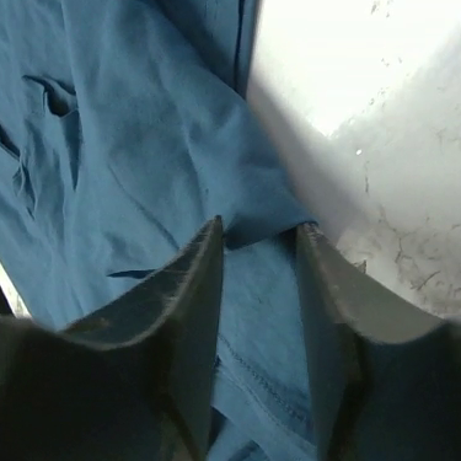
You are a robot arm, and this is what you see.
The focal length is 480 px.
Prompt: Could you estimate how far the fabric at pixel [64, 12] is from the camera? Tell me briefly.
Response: 17.8 cm or so.

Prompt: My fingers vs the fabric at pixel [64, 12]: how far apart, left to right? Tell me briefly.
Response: 7.3 cm left, approximately.

